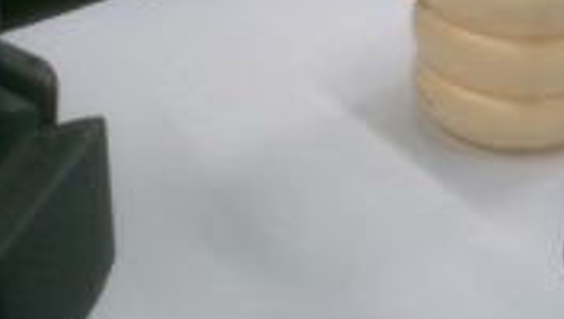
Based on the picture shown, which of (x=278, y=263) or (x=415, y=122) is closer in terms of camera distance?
(x=278, y=263)

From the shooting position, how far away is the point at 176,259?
308 mm

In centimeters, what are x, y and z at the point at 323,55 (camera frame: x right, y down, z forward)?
(2.5, -6.4, 42.0)

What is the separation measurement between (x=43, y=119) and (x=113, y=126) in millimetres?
218

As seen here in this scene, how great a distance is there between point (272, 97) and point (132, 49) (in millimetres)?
114

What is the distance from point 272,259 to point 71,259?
0.22 m

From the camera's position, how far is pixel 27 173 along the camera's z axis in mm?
82

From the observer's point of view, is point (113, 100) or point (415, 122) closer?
point (415, 122)

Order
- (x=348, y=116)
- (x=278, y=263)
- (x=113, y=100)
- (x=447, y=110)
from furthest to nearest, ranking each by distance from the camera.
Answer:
1. (x=113, y=100)
2. (x=348, y=116)
3. (x=447, y=110)
4. (x=278, y=263)

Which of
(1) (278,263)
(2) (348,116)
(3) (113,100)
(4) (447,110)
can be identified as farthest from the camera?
(3) (113,100)

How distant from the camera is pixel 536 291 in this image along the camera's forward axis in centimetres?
27.7

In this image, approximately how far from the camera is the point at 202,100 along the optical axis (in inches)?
15.64

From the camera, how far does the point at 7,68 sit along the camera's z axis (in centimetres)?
16.9

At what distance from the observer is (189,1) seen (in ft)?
1.61

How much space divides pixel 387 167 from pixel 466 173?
0.04 m

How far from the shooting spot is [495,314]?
27.2 centimetres

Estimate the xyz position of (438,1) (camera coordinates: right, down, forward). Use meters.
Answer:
(0.070, -0.072, 0.310)

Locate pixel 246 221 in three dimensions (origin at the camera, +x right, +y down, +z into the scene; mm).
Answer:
(-16, 28, 321)

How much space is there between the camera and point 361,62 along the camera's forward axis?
1.351 ft

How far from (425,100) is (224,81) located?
0.406 ft

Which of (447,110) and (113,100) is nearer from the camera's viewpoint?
(447,110)

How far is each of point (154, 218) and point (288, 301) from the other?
8.2 centimetres

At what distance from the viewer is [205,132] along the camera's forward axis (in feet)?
1.23
